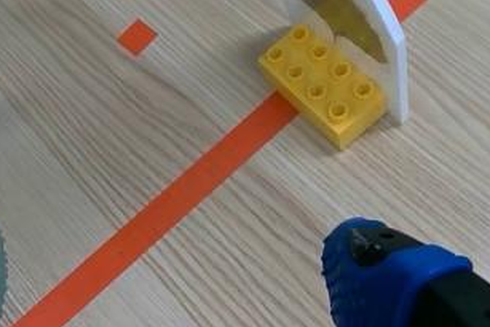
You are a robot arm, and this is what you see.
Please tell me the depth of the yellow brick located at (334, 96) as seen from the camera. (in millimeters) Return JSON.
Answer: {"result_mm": 311}
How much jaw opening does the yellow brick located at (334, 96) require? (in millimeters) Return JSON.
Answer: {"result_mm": 34}
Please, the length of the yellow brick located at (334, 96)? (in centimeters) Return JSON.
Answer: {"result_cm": 6.5}
